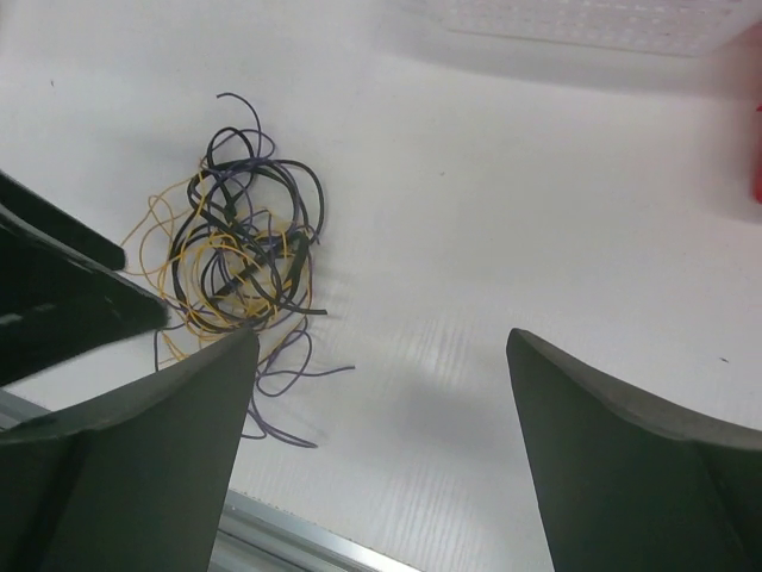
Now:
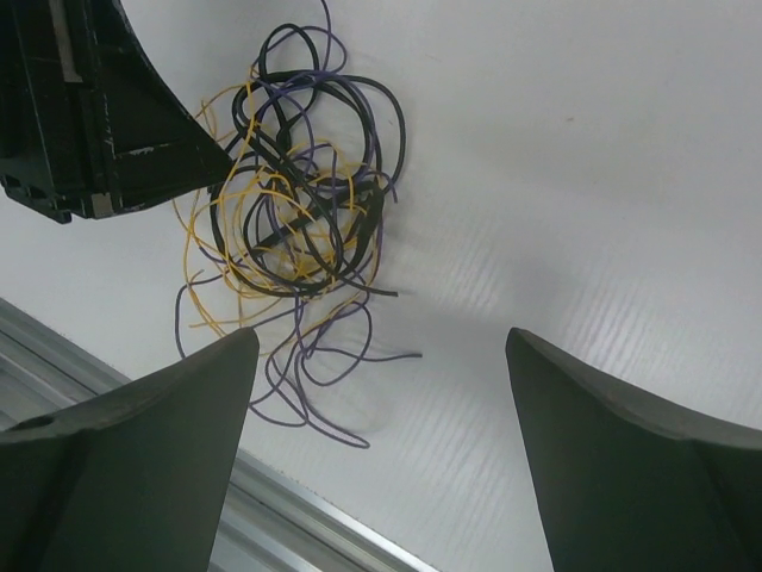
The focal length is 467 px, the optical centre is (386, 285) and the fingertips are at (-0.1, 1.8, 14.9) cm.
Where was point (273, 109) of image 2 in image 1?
[220, 190]
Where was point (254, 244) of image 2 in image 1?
[210, 295]
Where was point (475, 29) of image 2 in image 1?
[368, 119]
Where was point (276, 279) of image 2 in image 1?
[231, 317]
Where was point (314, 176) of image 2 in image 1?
[255, 236]
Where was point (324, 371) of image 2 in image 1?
[273, 390]
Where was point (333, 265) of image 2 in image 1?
[276, 301]
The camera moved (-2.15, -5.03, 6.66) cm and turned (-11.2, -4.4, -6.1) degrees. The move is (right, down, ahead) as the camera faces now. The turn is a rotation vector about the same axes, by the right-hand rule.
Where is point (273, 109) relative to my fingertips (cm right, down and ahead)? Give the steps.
Match in image 1: (220, 190)
Lens distortion: small
Corrected for the turn = (220, 190) rotated by (11.2, 4.4, 6.1) degrees = (266, 77)
Parallax in y = 77 - 109 = -32 px
Pixels from centre = 77 - 285 = -208 px
Depth = (focal length × move down - pixels from centre × move ahead) / parallax = (467 × (-5.03) - (-208) × 6.66) / (-32) = (-2349.01 - (-1385.28)) / (-32) = -963.73 / (-32) = 30.1 cm
Right of the camera = (x - centre x) × depth / focal length = (273 - 386) × 30.1 / 467 = -7.3 cm
Down from the camera = (y - centre y) × depth / focal length = (109 - 285) × 30.1 / 467 = -11.3 cm
Offset = (right, down, depth) - fingertips = (-7.3, -11.3, 30.1) - (-0.1, 1.8, 14.9) = (-7.2, -13.1, 15.2) cm
Is that point where the fingertips would close? no
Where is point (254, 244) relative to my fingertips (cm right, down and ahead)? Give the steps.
Match in image 1: (210, 295)
Lens distortion: small
Corrected for the turn = (210, 295) rotated by (11.2, 4.4, 6.1) degrees = (252, 187)
Parallax in y = 187 - 244 = -57 px
Pixels from centre = 187 - 285 = -98 px
Depth = (focal length × move down - pixels from centre × move ahead) / parallax = (467 × (-5.03) - (-98) × 6.66) / (-57) = (-2349.01 - (-652.68)) / (-57) = -1696.33 / (-57) = 29.8 cm
Right of the camera = (x - centre x) × depth / focal length = (254 - 386) × 29.8 / 467 = -8.4 cm
Down from the camera = (y - centre y) × depth / focal length = (244 - 285) × 29.8 / 467 = -2.6 cm
Offset = (right, down, depth) - fingertips = (-8.4, -2.6, 29.8) - (-0.1, 1.8, 14.9) = (-8.3, -4.4, 14.9) cm
Is that point where the fingertips would close? no
